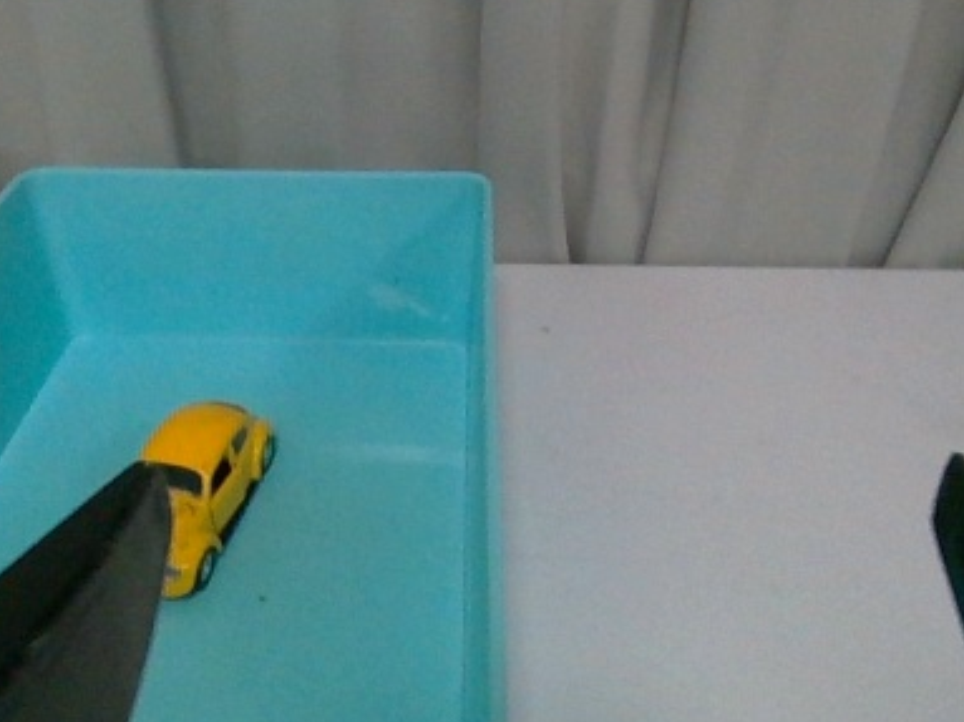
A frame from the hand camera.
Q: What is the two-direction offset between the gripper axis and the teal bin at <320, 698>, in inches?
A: 2.0 inches left and 9.4 inches down.
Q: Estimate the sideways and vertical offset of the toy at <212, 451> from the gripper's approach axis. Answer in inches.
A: 3.8 inches left and 7.4 inches down.
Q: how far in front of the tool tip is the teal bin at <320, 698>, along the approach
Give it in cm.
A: About 14.9 centimetres.
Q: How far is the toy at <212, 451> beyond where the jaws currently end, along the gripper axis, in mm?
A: About 220 millimetres.
